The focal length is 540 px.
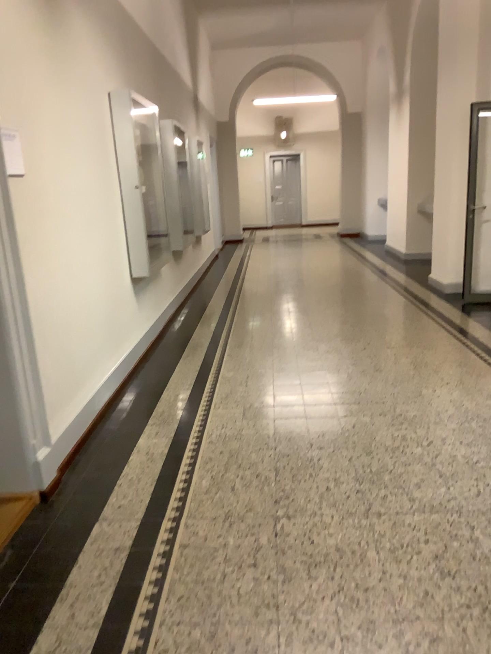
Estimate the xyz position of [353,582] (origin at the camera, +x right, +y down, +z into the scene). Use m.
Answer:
(0.39, 0.94, 1.98)

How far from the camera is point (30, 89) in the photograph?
109 inches

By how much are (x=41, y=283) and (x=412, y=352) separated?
300 centimetres

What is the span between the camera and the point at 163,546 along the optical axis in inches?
88.0

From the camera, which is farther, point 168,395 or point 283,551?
point 168,395

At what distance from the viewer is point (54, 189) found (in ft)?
9.83

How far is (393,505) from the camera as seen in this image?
2418mm

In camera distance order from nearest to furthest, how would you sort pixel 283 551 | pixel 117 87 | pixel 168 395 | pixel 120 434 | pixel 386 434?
pixel 283 551 → pixel 386 434 → pixel 120 434 → pixel 168 395 → pixel 117 87

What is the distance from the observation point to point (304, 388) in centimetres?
387

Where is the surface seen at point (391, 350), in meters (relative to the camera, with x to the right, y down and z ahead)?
(1.23, 0.21, 4.58)

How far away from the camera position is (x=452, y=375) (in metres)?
3.92

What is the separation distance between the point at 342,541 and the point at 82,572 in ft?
3.42

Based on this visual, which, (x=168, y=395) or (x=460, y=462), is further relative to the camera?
(x=168, y=395)

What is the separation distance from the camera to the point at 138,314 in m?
4.65

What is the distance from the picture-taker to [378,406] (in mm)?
3482

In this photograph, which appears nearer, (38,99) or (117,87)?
(38,99)

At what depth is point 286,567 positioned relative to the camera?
2.08 m

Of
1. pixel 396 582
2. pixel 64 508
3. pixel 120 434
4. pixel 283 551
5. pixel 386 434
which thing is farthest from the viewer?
pixel 120 434

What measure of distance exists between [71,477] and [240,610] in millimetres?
1309

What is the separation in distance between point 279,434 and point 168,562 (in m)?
1.19

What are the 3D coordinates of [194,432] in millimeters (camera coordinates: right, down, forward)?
(-317, 649, 3281)

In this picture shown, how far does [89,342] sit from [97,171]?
1233mm

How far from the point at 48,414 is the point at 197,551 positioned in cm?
112
